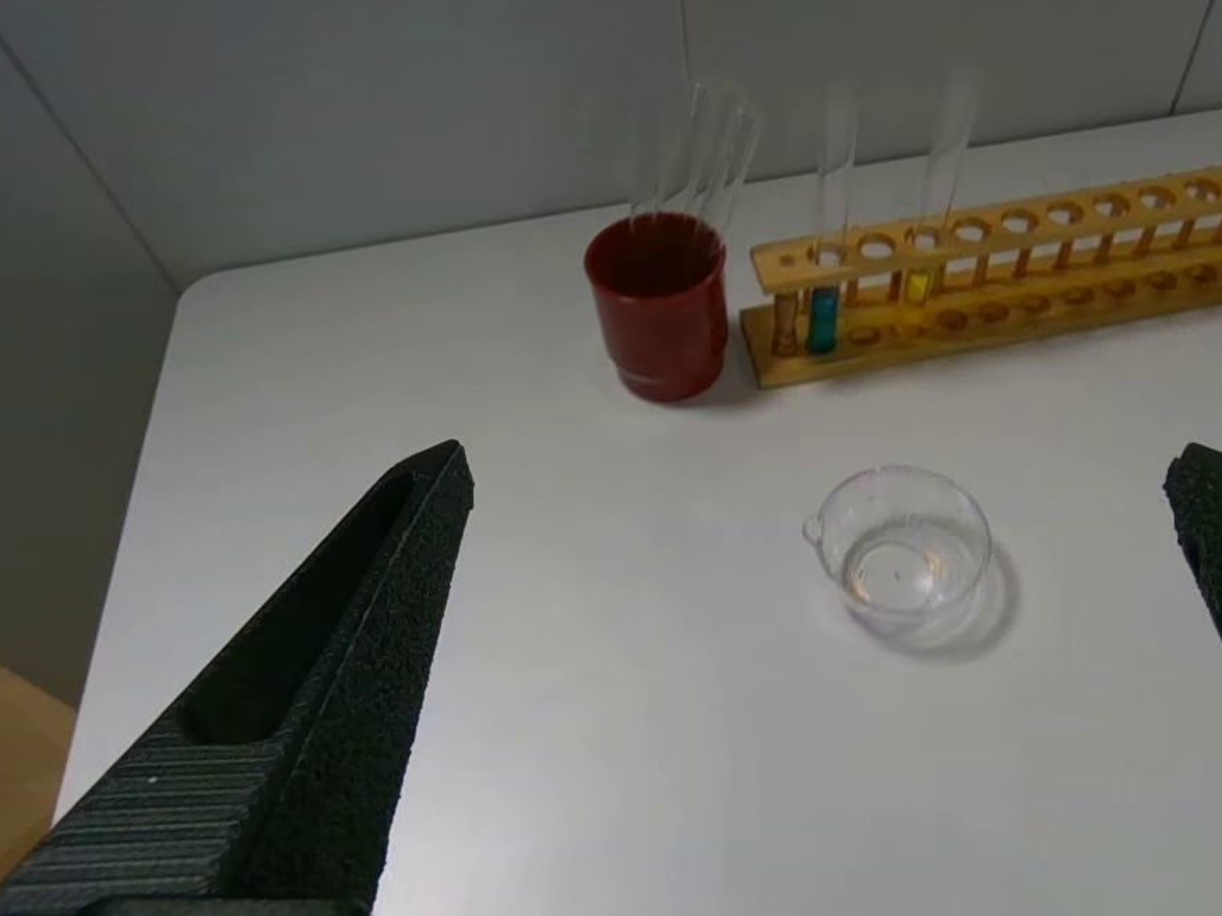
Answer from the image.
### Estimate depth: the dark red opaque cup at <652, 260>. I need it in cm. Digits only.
54.8

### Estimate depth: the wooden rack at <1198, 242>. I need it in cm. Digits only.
59.8

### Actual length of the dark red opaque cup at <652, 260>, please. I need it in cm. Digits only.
11.1

